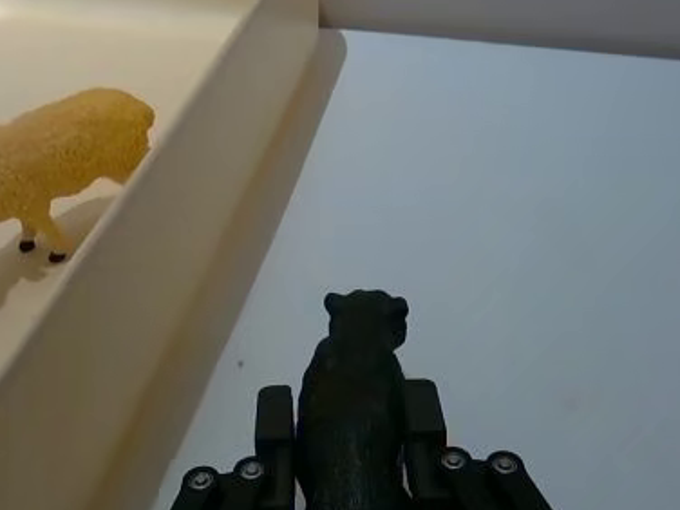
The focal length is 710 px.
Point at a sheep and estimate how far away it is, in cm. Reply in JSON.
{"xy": [28, 156], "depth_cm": 23.7}
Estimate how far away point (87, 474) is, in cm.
18.7
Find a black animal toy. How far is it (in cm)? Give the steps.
Pixel: (351, 368)
Edges: (297, 423), (404, 423)
Span in pixels = 404 - 297 = 107 px
Actual span: about 2.4 cm
Depth = focal length * actual span / span in pixels = 710 * 2.4 / 107 = 15.9 cm
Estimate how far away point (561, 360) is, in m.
0.234
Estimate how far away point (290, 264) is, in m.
0.265
